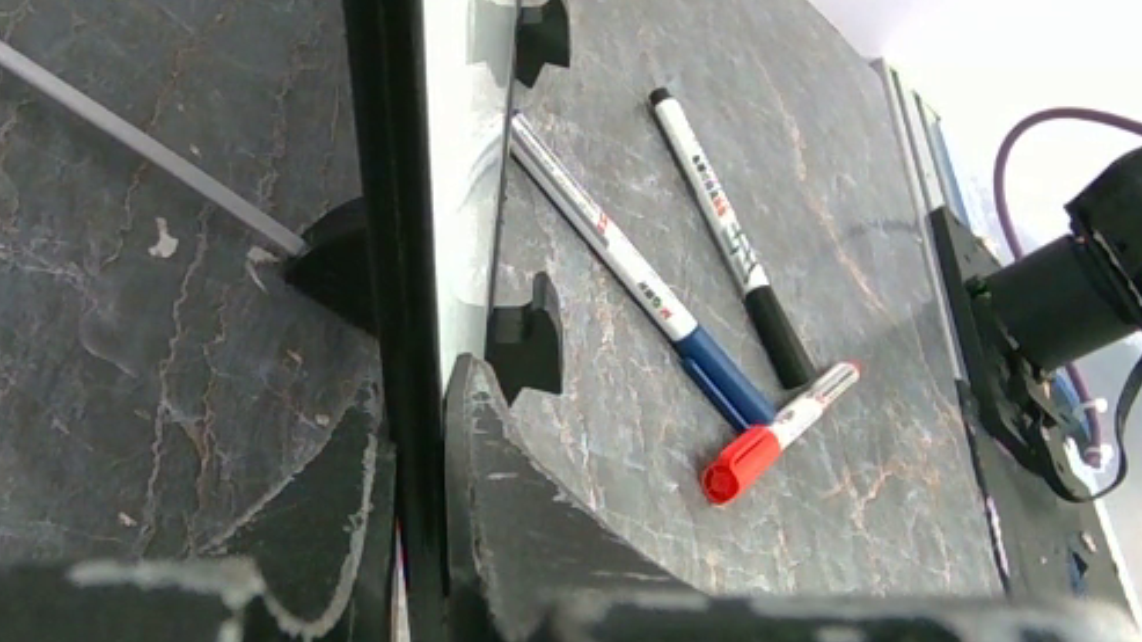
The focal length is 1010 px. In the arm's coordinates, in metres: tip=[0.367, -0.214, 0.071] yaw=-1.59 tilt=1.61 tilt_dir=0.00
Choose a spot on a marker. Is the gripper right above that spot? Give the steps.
Marker: pixel (793, 362)
Where the gripper would land: (226, 544)
Gap right in the image ≈ 0.219 m
Gap up in the image ≈ 0.137 m
Image right, in the arm's axes = (cos(yaw), sin(yaw)) = (cos(-1.59), sin(-1.59)) = (-0.019, -1.000)
Image up, in the arm's axes = (-sin(yaw), cos(yaw)) = (1.000, -0.019)
Move = gap right * image right + gap up * image up = 0.219 * (-0.019, -1.000) + 0.137 * (1.000, -0.019) = (0.133, -0.222) m
Target = tip + move = (0.367, -0.214) + (0.133, -0.222) = (0.500, -0.436) m
Distance to move = sqrt(0.133^2 + (-0.222)^2) = 0.259 m
Lined up (within 0.02 m)? 0.259 >= 0.02, so no
